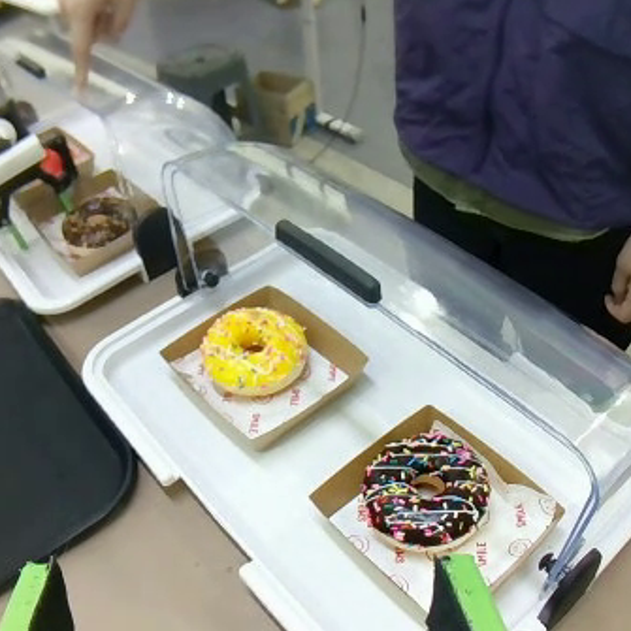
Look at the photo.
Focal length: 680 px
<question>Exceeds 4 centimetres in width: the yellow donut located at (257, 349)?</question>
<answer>yes</answer>
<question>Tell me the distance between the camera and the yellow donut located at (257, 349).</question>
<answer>61.0 centimetres</answer>
